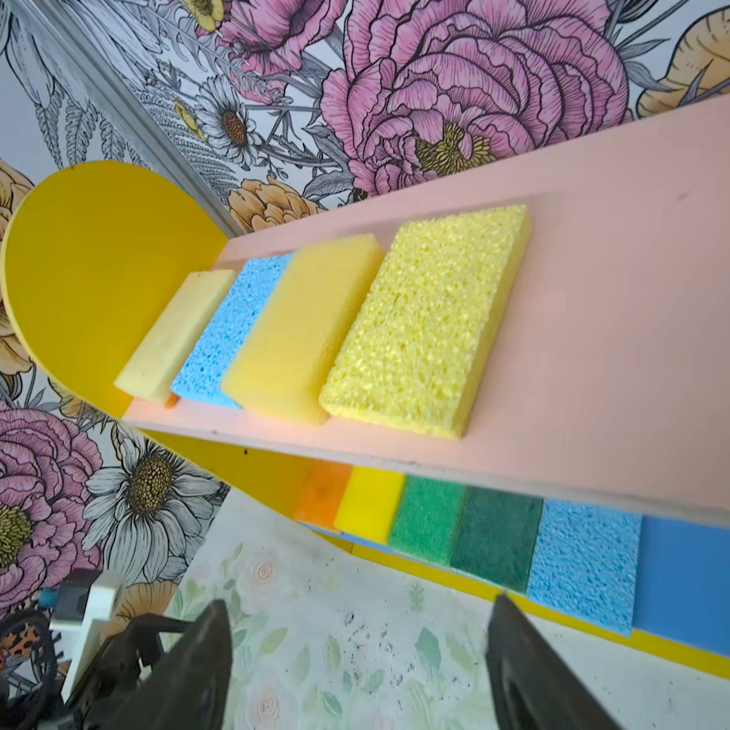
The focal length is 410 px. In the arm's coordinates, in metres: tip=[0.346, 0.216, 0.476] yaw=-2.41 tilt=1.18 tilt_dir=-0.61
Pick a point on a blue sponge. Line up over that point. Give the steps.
Blue sponge: pixel (197, 381)
Going straight down, the gripper lands at: (444, 654)
Gap right in the image ≈ -0.152 m
Gap up in the image ≈ 0.159 m
Image right, in the arm's axes = (cos(yaw), sin(yaw)) = (cos(-2.41), sin(-2.41)) = (-0.744, -0.668)
Image up, in the arm's axes = (-sin(yaw), cos(yaw)) = (0.668, -0.744)
Move = gap right × image right + gap up × image up = -0.152 × (-0.744, -0.668) + 0.159 × (0.668, -0.744) = (0.219, -0.017) m
Target = tip + move = (0.346, 0.216) + (0.219, -0.017) = (0.565, 0.199) m
Length of the move = √(0.219² + (-0.017)²) = 0.220 m
Lined up to begin with (within 0.02 m)? 0.220 ≥ 0.02, so no
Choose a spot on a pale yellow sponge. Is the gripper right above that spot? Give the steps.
Pale yellow sponge: pixel (412, 358)
Going straight down, the gripper lands at: (444, 654)
Gap right in the image ≈ 0.005 m, ignoring height (the point only appears left of the landing spot because of the viewpoint)
Gap up in the image ≈ 0.110 m
Image right, in the arm's axes = (cos(yaw), sin(yaw)) = (cos(-2.41), sin(-2.41)) = (-0.744, -0.668)
Image up, in the arm's axes = (-sin(yaw), cos(yaw)) = (0.668, -0.744)
Move = gap right × image right + gap up × image up = 0.005 × (-0.744, -0.668) + 0.110 × (0.668, -0.744) = (0.070, -0.085) m
Target = tip + move = (0.346, 0.216) + (0.070, -0.085) = (0.416, 0.131) m
Length of the move = √(0.070² + (-0.085)²) = 0.110 m
Lined up (within 0.02 m)? 0.110 ≥ 0.02, so no
